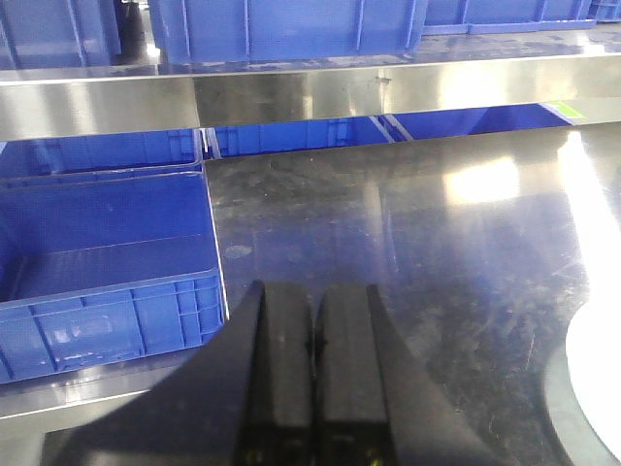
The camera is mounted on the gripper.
[request] What's the distance from my viewpoint to the point at (134,407)? In cm, please.
[reply] approx. 6.9cm
[request] depth of the point at (348,418)
In cm, please.
[reply] approx. 7.4cm
[request] I need to know which is nearer the camera, the point at (402,290) or the point at (116,23).
[reply] the point at (402,290)
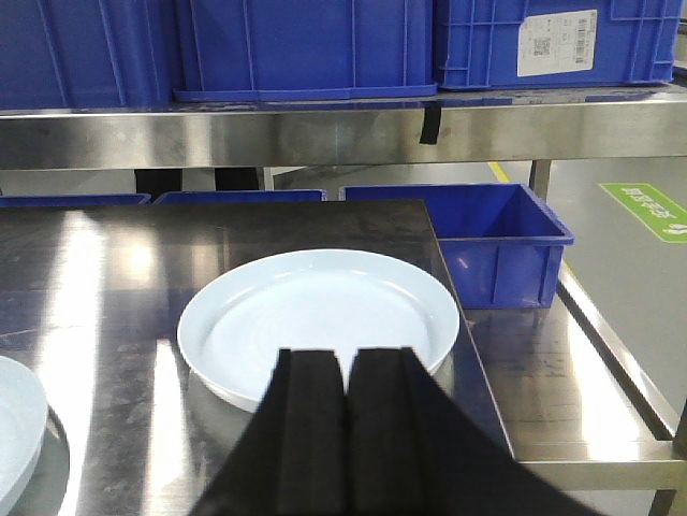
[request] What's the distance from my viewpoint to the point at (596,459)? In cm, please.
[reply] approx. 75.4cm
[request] depth of the point at (560,427)
In cm, please.
[reply] approx. 81.5cm
[request] I need to know which is nearer the camera, the point at (466,187) or the point at (339,325).
[reply] the point at (339,325)
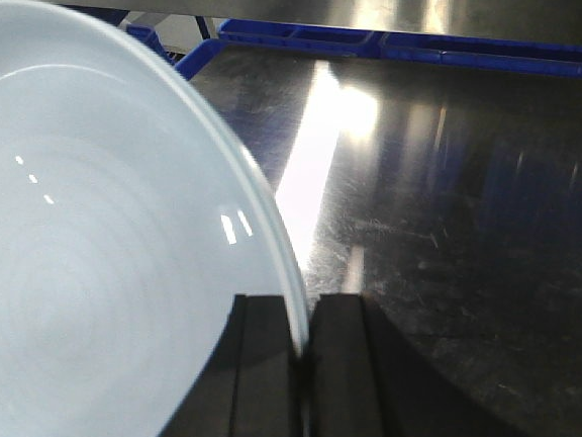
[request] What's the distance from my viewpoint to the point at (408,192)? In cm, please.
[reply] approx. 46.0cm
[request] depth of the point at (524,225)
In cm, please.
[reply] approx. 40.7cm
[request] I need to know which is nearer the camera, the point at (433,271) or the point at (476,355).
[reply] the point at (476,355)
